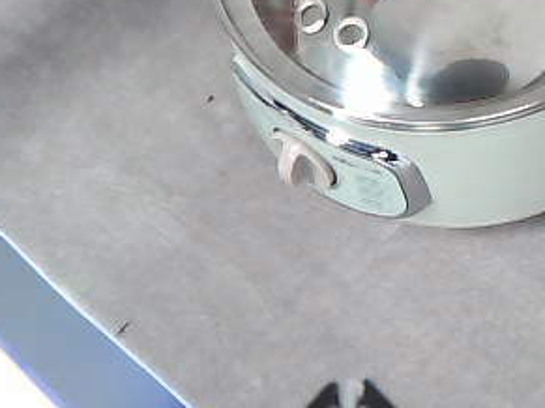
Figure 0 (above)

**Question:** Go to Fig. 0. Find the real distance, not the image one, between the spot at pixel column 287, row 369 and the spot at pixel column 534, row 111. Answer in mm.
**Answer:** Roughly 208 mm.

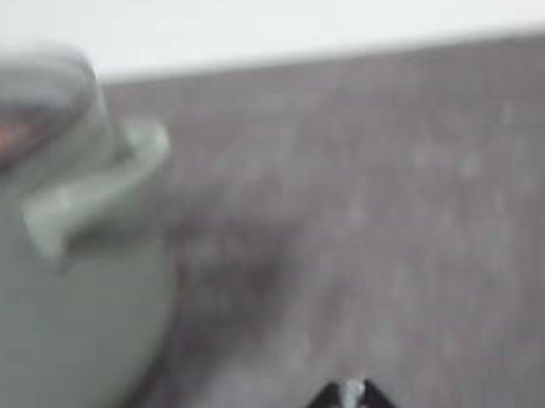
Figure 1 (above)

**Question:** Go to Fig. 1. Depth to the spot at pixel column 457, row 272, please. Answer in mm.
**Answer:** 422 mm, roughly.

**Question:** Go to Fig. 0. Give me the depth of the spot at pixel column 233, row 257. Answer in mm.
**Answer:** It's 507 mm away.

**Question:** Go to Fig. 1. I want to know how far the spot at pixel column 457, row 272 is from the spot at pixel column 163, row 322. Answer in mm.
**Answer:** 149 mm or so.

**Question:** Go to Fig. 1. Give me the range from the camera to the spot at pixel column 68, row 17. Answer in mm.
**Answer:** About 897 mm from the camera.

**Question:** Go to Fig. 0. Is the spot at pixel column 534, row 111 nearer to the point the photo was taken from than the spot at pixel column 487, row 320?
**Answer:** yes

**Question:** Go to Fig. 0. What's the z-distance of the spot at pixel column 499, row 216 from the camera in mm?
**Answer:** The camera is 430 mm from the spot at pixel column 499, row 216.

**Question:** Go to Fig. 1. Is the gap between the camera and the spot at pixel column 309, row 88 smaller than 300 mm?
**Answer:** no

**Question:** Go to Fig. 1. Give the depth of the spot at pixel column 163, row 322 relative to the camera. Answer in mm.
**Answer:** It's 382 mm away.

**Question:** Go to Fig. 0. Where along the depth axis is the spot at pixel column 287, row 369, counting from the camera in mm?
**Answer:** The depth is 471 mm.

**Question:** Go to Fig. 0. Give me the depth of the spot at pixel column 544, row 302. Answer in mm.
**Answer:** Somewhere near 447 mm.

